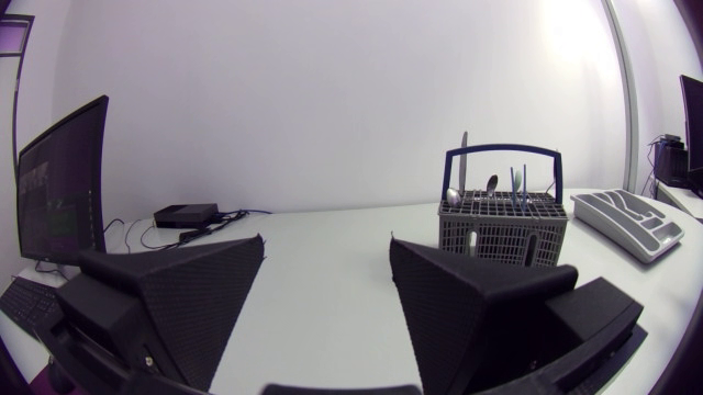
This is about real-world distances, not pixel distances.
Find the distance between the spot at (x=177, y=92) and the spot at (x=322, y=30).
60.4 cm
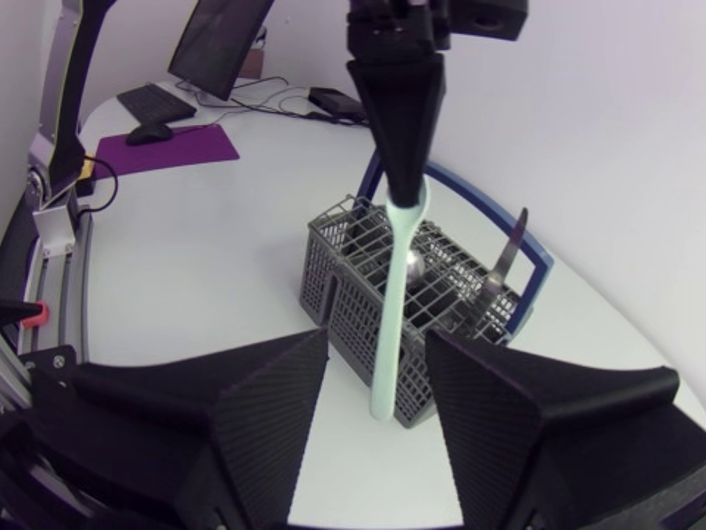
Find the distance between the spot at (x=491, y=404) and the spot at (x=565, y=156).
76.7 cm
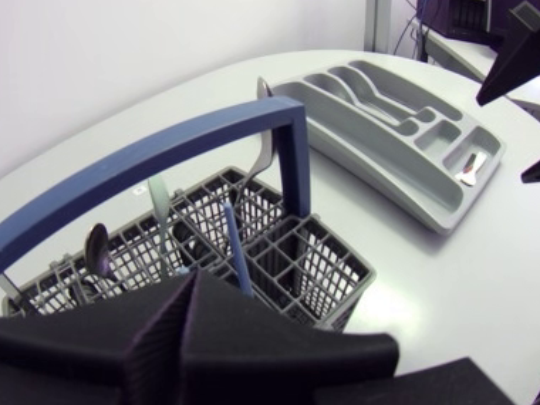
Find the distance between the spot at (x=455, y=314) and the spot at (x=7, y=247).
36.6 cm
